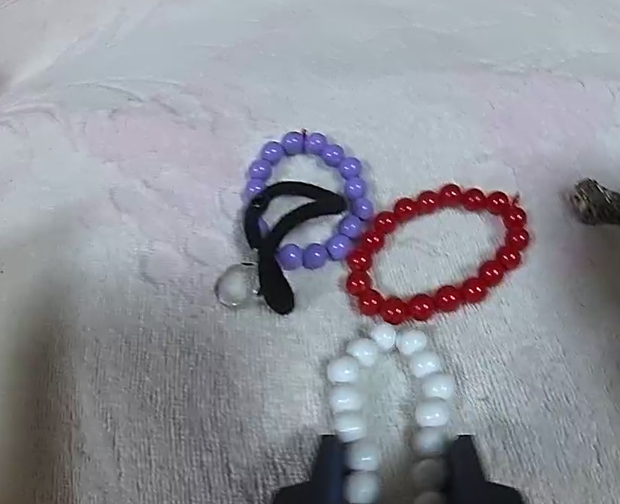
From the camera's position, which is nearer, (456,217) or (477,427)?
(477,427)

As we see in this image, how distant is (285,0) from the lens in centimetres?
31.2

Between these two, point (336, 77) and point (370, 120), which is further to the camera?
point (336, 77)

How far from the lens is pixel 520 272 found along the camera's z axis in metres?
0.151

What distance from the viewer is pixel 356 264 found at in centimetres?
16.1

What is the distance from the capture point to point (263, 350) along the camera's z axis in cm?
14.4

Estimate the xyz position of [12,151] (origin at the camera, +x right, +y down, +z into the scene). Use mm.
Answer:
(-180, -67, 233)

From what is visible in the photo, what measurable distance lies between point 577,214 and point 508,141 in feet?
0.146

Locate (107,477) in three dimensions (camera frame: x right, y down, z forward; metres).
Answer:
(-0.065, 0.064, 0.120)

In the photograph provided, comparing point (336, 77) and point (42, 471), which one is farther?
point (336, 77)

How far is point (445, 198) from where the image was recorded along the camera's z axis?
171 mm

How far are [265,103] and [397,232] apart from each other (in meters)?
0.097

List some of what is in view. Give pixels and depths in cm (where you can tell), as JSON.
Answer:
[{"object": "purple bead bracelet", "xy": [351, 189]}, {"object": "black hair tie", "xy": [271, 268]}, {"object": "white bead bracelet", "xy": [392, 417]}, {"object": "towel-covered counter", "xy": [543, 62], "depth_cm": 22.6}, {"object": "red bead bracelet", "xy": [441, 254]}]

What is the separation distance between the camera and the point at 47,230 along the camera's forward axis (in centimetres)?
18.6

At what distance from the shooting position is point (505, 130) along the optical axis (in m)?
0.188

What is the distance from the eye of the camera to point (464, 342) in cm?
13.8

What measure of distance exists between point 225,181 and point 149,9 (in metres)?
0.276

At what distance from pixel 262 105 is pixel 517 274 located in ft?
0.459
